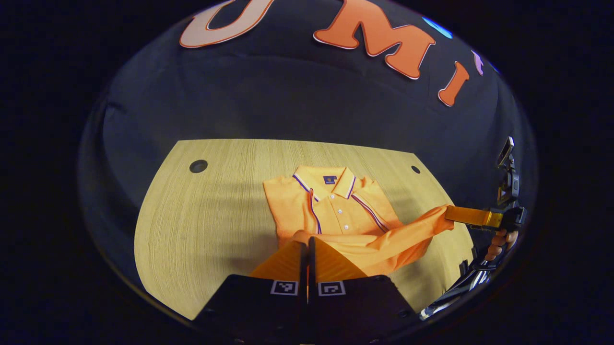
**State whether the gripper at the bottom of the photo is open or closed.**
The gripper's fingers are nearly together, so it looks closed.

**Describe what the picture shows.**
A fisheye view shows an orange collared shirt on a wood-grain table, with gripper fingers in front, another gripper at the right and large letters on a dark backdrop behind.

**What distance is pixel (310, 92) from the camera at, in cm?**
37.1

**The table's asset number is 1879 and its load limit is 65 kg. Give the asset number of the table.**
The table's asset number is 1879.

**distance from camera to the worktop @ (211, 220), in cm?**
23.8

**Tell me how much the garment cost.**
Can't tell from the photo.

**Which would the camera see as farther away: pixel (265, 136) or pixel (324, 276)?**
pixel (265, 136)

